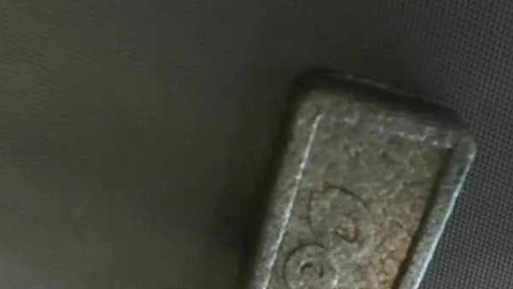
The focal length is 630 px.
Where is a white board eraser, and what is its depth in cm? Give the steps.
Pixel: (346, 240)
Opposite edges: (262, 222), (418, 288)
Size in the image = sqrt((418 - 262)**2 + (288 - 222)**2) = 169 px
Real size ~ 4.9 cm
Distance from the camera = focal length * real size / size in the image = 630 * 4.9 / 169 = 18.3 cm
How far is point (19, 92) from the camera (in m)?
0.19
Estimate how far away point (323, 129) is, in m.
0.16
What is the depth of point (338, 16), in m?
0.18
